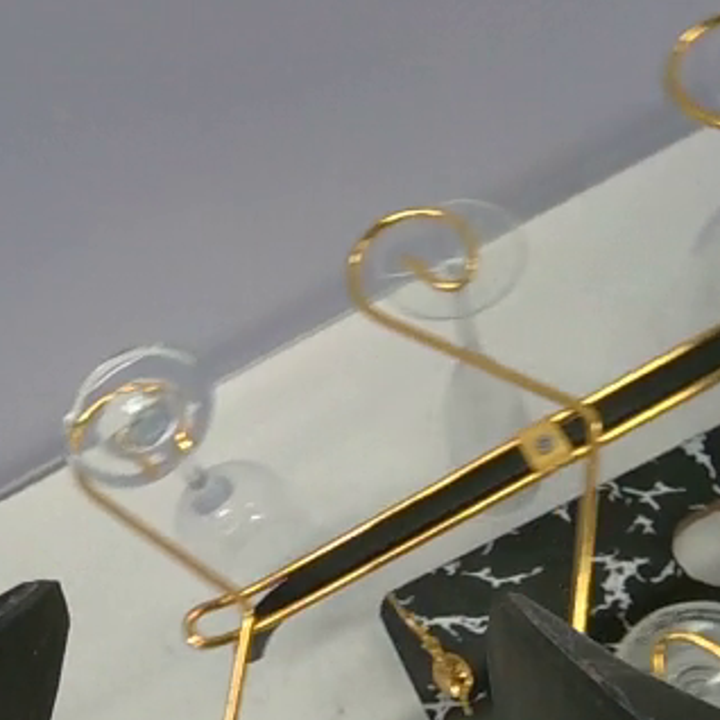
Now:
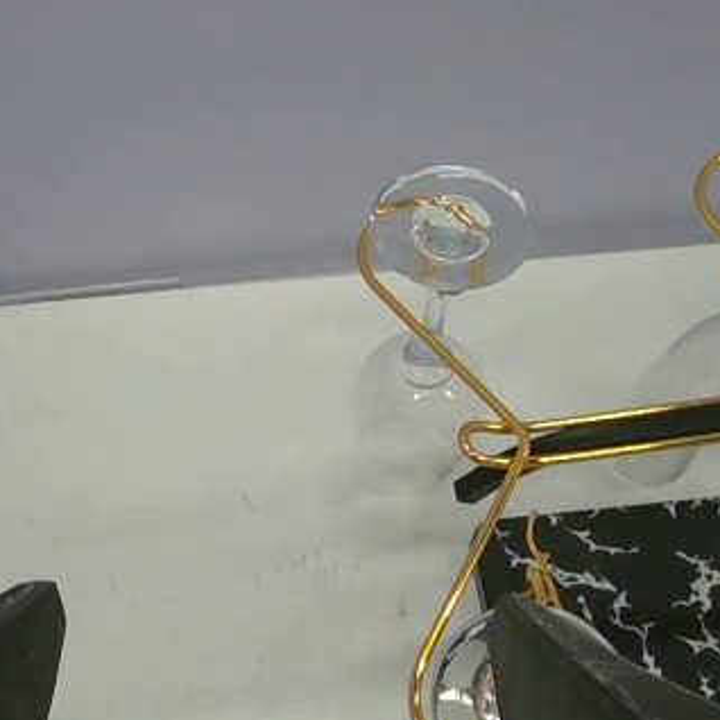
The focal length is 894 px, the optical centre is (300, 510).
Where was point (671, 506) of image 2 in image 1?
[562, 510]
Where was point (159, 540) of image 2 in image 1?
[106, 719]
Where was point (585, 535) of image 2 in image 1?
[485, 573]
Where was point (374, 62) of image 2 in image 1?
[106, 226]
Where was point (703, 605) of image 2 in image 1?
[621, 603]
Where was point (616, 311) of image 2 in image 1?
[462, 325]
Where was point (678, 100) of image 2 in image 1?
[415, 121]
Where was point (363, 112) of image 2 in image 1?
[126, 265]
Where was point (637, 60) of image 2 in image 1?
[350, 109]
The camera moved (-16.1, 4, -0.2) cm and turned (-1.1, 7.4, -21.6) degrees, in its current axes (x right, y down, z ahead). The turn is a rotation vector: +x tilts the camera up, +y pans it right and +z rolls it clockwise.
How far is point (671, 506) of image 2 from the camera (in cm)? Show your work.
In image 1: (562, 510)
Lens distortion: small
With the camera's turn undone = (562, 510) rotated by (1.1, -7.4, 21.6) degrees = (428, 566)
Parallax in x = 428 − 671 = -243 px
Pixels from centre = 428 − 300 = 128 px
Depth = (focal length × move right − pixels from centre × move ahead) / parallax = (894 × (-16.1) − 128 × (-0.2)) / (-243) = (-14393.4 − (-25.6)) / (-243) = -14367.8 / (-243) = 59.1 cm
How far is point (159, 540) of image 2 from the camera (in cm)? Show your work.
In image 1: (106, 719)
Lens distortion: small
With the camera's turn undone = (106, 719) rotated by (1.1, -7.4, 21.6) degrees = (-79, 598)
Parallax in x = -79 − 159 = -238 px
Pixels from centre = -79 − 300 = -379 px
Depth = (focal length × move right − pixels from centre × move ahead) / parallax = (894 × (-16.1) − (-379) × (-0.2)) / (-238) = (-14393.4 − 75.8) / (-238) = -14469.2 / (-238) = 60.8 cm
